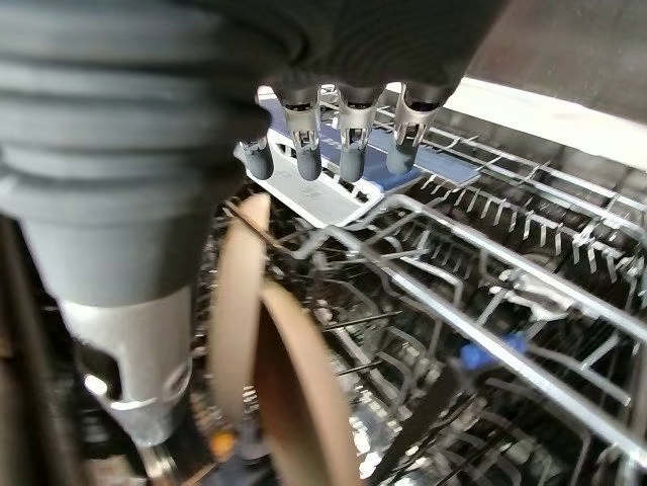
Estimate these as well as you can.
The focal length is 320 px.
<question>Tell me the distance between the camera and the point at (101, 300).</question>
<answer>6.1 centimetres</answer>
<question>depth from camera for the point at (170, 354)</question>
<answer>7.7 centimetres</answer>
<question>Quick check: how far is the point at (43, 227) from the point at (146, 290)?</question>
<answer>1.9 centimetres</answer>
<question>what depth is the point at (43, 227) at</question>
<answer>5.1 centimetres</answer>
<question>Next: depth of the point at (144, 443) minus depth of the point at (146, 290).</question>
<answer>3.6 centimetres</answer>
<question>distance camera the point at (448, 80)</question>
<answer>7.7 centimetres</answer>
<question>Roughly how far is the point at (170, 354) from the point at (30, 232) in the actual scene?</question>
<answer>3.9 centimetres</answer>
